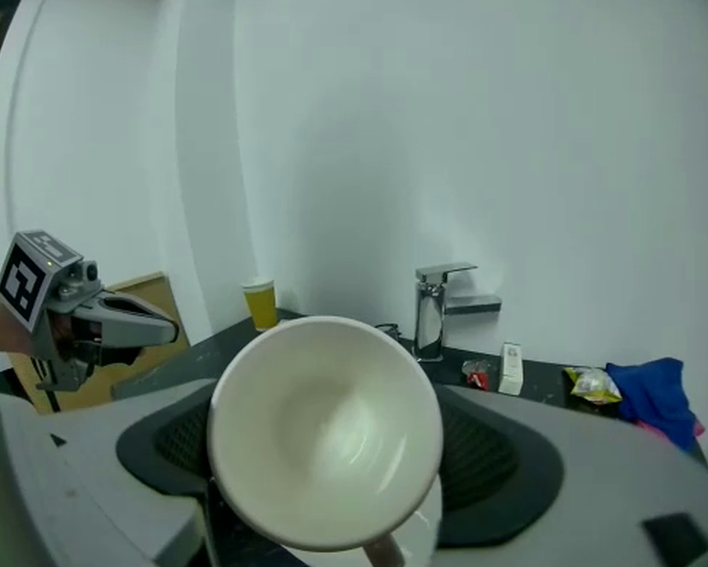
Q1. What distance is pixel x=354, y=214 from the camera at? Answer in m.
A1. Around 0.460 metres.

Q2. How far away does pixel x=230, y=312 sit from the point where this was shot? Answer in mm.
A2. Approximately 596 millimetres.

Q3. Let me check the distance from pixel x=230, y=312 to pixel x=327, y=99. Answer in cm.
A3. Around 62.1 centimetres.

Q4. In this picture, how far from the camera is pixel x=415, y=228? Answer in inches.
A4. Pixel x=415, y=228 sits about 16.2 inches away.

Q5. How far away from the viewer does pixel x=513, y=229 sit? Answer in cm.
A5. Maybe 33.2 centimetres.

